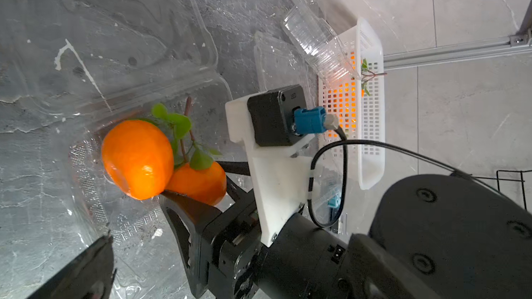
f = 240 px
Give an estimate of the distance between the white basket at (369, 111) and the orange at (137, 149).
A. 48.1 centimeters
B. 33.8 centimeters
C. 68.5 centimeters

C.

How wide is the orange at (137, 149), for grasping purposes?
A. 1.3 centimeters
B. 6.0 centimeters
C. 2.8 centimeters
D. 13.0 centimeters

B.

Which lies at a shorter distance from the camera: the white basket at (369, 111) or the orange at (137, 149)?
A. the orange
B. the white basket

A.

